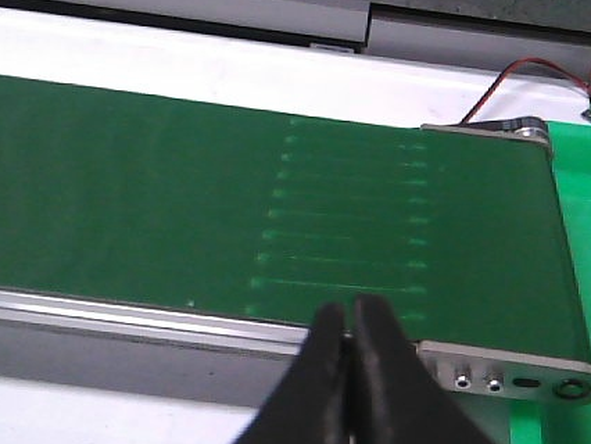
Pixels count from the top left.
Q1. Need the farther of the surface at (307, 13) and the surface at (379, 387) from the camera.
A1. The surface at (307, 13)

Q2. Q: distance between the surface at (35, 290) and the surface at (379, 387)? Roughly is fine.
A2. Approx. 25 centimetres

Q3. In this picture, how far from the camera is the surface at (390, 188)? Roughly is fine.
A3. Approx. 36 centimetres

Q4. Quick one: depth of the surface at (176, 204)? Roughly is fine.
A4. Approx. 35 centimetres

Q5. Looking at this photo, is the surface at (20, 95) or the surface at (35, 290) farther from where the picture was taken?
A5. The surface at (20, 95)

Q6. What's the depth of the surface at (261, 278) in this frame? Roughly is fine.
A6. Approx. 32 centimetres

